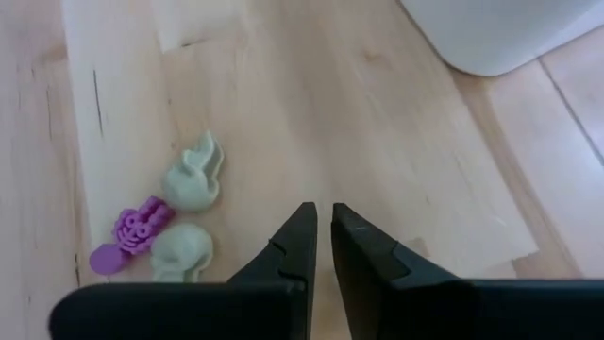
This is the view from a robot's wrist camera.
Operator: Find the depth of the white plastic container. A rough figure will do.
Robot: Approximately 6 inches
